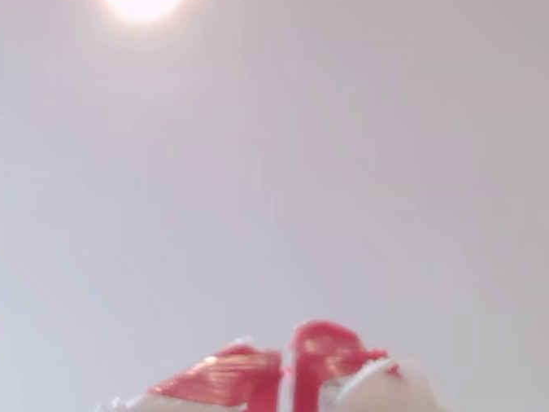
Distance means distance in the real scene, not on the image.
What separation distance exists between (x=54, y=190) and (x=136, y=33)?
0.214 ft

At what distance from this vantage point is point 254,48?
14.45 inches

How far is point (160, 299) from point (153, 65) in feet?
0.279

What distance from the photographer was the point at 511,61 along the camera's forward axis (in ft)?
1.229

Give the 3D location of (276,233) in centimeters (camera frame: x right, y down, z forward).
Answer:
(0.1, 1.0, 36.1)

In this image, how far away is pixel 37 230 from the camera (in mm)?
354

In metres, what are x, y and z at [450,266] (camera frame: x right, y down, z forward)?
(0.065, 0.023, 0.364)

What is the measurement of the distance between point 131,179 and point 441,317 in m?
0.123

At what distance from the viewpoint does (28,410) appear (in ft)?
1.137

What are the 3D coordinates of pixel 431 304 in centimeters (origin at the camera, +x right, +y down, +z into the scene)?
(5.8, 3.6, 36.2)

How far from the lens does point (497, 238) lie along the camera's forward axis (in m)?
0.367

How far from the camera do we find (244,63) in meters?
0.366

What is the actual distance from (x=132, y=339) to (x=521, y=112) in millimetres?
168

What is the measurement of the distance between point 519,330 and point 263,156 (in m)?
0.116

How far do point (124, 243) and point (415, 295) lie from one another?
0.349 ft

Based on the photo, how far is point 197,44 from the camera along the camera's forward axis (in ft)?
1.199

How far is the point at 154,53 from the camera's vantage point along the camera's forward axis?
0.364 m

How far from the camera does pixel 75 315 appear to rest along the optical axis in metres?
0.352
